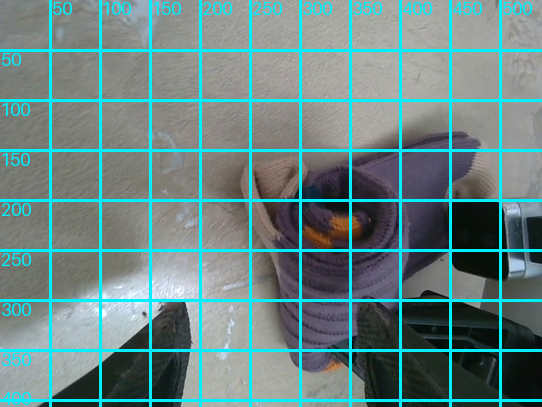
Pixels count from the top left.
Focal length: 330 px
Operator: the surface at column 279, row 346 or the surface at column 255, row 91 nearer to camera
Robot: The surface at column 255, row 91.
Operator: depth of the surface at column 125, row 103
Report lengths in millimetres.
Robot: 95 mm.
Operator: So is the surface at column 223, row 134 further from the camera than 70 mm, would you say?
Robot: Yep.
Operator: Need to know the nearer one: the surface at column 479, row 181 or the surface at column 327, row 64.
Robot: The surface at column 327, row 64.
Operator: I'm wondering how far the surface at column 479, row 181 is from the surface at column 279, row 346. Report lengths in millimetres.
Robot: 152 mm.
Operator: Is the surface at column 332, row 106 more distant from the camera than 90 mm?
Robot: Yep.
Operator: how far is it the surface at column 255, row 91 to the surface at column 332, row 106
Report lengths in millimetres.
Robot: 40 mm.
